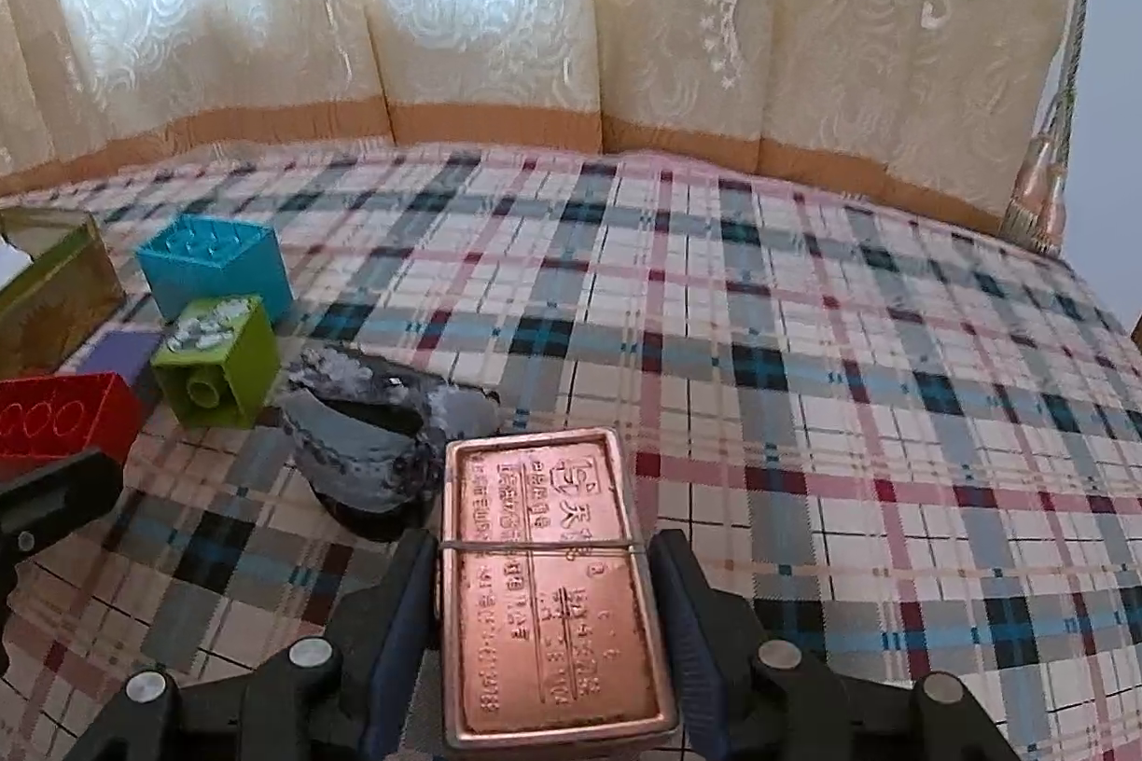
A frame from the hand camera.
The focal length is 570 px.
Roughly how far is the copper tin at (551, 656) from the purple block at (121, 352) in the actual scene? Report lengths in inches. Roughly is fine. Spell it out. Eight inches.
Which is the closer of the two, the purple block or the copper tin? The copper tin.
Can you tell whether the copper tin is broader than 3.1 inches? Write 1 for yes and 0 for no. 0
